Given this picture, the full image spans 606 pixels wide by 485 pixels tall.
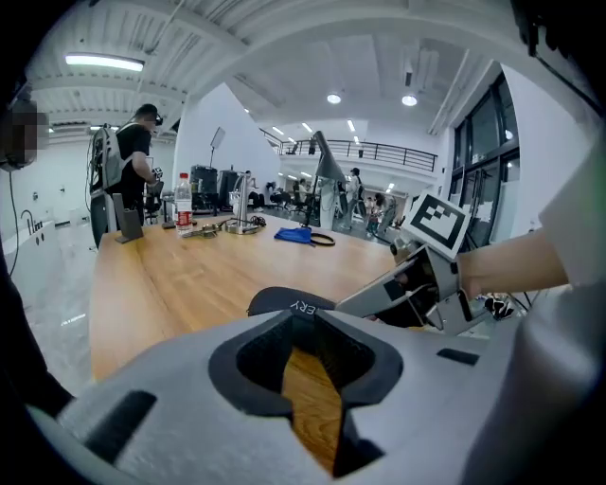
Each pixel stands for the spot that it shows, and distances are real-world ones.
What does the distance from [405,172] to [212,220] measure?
6.43m

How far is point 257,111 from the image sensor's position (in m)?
3.86

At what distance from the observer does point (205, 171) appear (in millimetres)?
2471

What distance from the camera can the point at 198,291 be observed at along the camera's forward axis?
220mm

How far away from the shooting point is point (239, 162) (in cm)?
347.0

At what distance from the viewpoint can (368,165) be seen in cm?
510.6

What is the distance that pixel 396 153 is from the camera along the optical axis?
14.872 feet

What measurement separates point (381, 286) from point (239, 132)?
4.56 meters

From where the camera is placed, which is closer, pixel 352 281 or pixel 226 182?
pixel 352 281

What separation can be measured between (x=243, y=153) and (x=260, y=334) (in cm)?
459.6

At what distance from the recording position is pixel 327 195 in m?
2.66

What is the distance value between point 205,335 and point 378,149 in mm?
6807

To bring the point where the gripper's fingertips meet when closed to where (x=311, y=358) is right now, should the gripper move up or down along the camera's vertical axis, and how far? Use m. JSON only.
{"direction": "down", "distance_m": 0.093}

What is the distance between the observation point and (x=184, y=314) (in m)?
0.17

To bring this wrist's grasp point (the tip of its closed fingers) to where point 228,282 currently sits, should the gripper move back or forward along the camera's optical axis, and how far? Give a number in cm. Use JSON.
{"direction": "forward", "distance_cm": 15.5}

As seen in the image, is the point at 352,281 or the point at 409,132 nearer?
the point at 352,281

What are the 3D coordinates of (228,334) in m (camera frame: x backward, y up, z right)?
(-0.066, -0.052, -0.041)

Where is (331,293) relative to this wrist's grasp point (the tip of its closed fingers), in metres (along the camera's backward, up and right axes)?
(-0.185, -0.058, 0.055)

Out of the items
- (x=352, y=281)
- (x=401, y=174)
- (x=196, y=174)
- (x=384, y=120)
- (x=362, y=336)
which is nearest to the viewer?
(x=362, y=336)

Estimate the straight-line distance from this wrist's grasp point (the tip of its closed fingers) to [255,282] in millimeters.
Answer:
207

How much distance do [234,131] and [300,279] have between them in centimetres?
432.0

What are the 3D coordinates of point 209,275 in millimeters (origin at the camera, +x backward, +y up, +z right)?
(-273, -73, -201)

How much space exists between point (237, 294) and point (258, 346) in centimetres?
19.9

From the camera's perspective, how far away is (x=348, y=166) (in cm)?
546.1

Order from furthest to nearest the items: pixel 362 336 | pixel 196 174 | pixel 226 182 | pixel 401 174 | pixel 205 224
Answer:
pixel 401 174 > pixel 226 182 > pixel 196 174 > pixel 205 224 > pixel 362 336

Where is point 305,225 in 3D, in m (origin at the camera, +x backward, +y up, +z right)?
(-0.726, 0.080, 0.013)

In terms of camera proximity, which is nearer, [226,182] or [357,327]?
[357,327]
